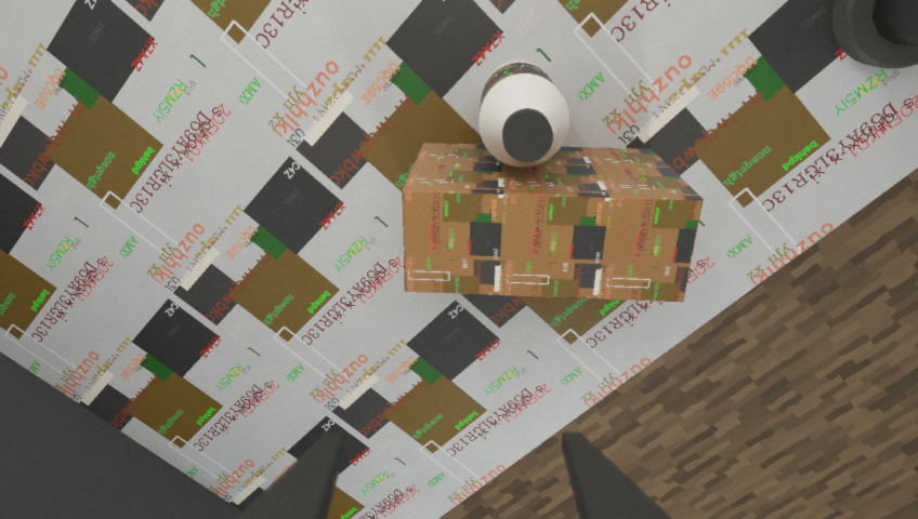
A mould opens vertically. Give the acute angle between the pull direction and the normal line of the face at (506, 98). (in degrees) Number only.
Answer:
60
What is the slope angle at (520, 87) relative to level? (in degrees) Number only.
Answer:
60
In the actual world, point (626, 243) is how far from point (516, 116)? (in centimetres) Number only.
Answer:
11.3
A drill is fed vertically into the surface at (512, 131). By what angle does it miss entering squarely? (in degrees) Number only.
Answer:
0
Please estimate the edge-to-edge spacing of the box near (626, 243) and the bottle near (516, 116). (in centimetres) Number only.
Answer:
0.8
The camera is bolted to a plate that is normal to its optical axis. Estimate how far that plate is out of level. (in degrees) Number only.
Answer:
24
